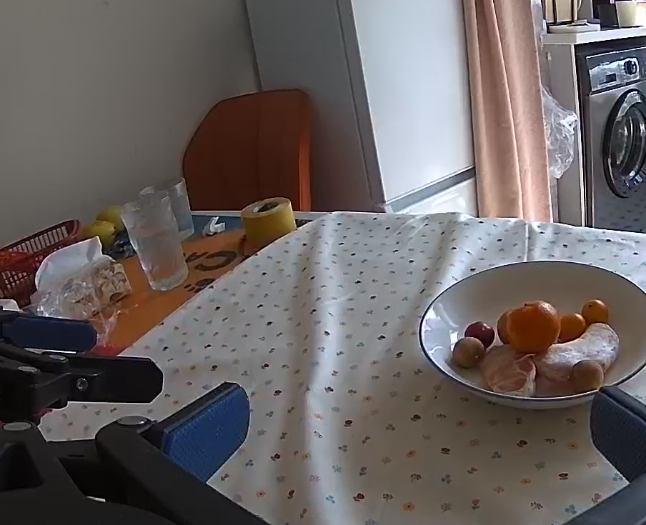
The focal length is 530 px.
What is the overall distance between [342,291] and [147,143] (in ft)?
3.542

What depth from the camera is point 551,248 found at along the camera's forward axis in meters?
0.597

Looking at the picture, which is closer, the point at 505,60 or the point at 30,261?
the point at 30,261

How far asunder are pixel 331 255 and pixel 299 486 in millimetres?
390

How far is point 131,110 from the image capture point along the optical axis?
4.644 ft

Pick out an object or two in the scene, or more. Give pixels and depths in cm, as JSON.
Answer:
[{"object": "white bowl", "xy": [631, 303], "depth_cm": 40.9}, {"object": "red basket", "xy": [27, 253], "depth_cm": 80.1}, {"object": "yellow tape roll", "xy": [268, 221], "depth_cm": 78.9}, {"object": "small red fruit", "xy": [479, 332], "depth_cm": 44.1}]

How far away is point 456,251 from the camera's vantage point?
62.8 cm

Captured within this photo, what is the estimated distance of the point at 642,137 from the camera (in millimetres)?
1809

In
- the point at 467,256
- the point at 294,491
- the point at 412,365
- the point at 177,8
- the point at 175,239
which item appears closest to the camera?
the point at 294,491

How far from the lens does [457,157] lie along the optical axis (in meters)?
1.385

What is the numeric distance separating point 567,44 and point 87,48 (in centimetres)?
147.4

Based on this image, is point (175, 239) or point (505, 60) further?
point (505, 60)

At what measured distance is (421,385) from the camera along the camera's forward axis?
0.436m

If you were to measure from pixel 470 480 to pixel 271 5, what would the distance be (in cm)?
138.2

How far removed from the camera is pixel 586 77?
1.563m

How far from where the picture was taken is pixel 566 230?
0.629 meters

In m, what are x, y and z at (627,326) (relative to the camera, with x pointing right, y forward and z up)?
(0.257, 0.399, -0.056)

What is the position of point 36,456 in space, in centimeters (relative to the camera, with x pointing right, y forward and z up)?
(-4.9, 7.6, -3.1)
